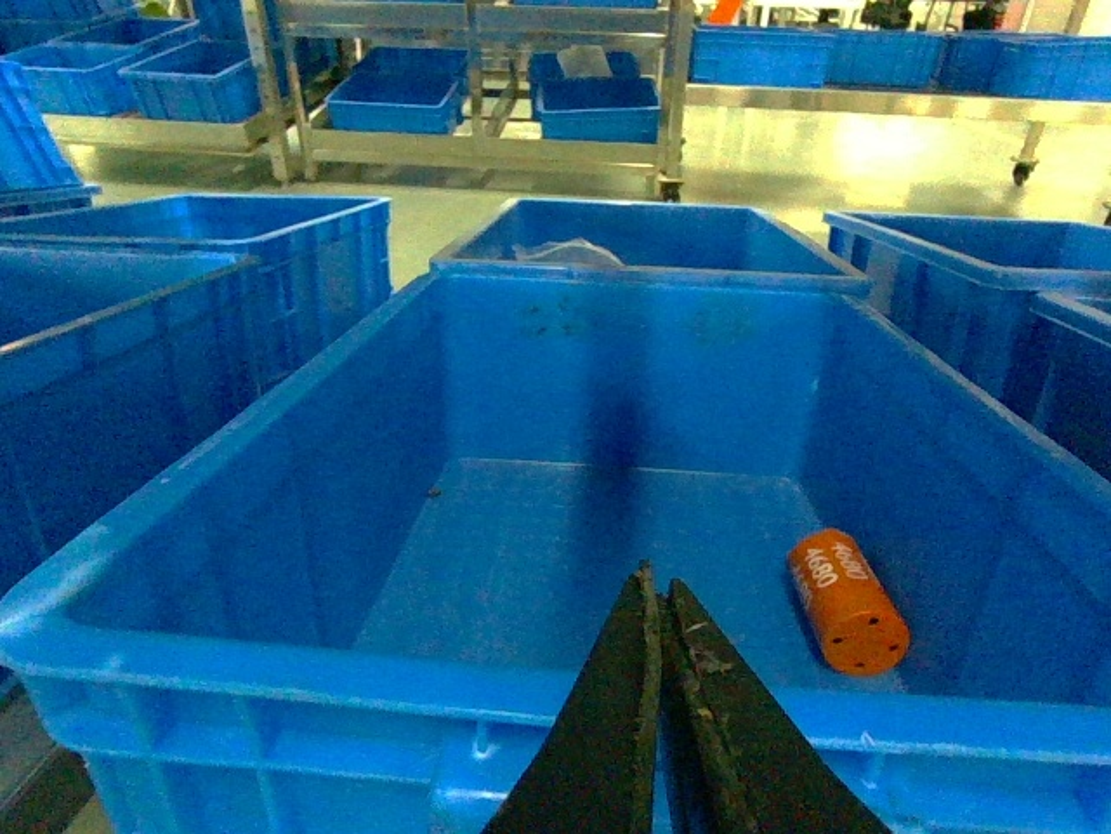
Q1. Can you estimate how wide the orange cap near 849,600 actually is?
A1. 43mm

